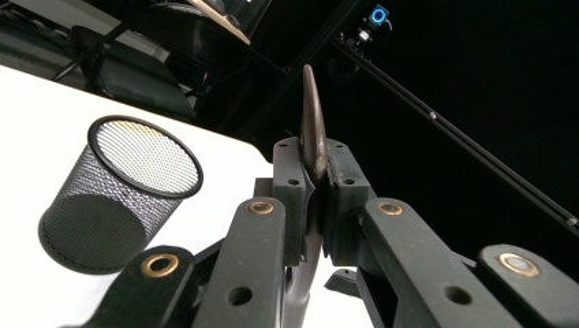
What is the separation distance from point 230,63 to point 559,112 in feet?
3.652

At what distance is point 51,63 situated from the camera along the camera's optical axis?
1.457 metres

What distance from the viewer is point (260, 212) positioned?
0.243 ft

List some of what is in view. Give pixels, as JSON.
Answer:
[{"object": "black mesh cup", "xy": [116, 190]}]

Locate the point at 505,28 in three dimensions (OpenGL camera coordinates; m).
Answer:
(0.764, 0.479, -1.034)

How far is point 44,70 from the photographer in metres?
1.385

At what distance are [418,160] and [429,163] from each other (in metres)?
0.040

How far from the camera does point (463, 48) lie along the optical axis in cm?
109.6

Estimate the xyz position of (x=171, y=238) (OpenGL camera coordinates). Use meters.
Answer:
(-0.125, -0.079, -0.315)

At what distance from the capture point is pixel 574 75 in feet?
3.014

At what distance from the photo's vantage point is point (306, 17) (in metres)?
1.293

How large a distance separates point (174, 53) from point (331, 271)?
86.6 centimetres

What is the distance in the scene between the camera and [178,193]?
21.6 cm

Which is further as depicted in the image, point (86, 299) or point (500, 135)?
point (500, 135)

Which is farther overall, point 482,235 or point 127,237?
point 482,235

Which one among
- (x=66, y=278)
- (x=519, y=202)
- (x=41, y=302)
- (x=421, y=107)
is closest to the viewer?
(x=41, y=302)

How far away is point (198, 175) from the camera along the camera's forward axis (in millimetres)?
248

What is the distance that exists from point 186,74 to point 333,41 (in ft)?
3.834
